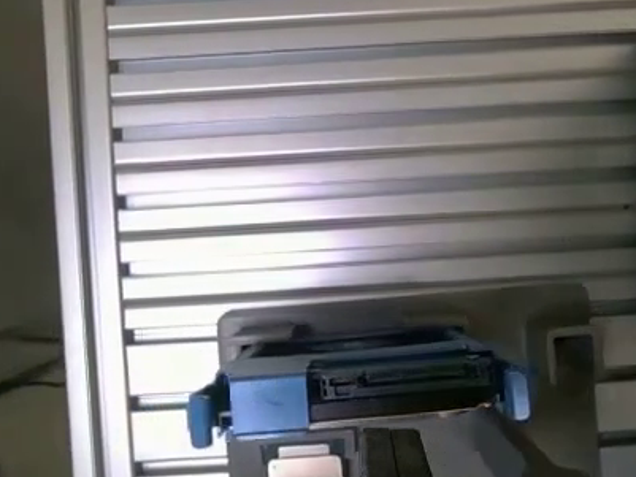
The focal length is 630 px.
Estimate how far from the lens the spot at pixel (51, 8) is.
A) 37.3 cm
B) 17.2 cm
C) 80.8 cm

A

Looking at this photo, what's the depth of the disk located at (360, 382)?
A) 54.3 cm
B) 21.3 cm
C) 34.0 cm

B

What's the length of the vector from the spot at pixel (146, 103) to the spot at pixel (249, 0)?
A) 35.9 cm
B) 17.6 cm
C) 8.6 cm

C

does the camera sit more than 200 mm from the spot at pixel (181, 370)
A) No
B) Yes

B

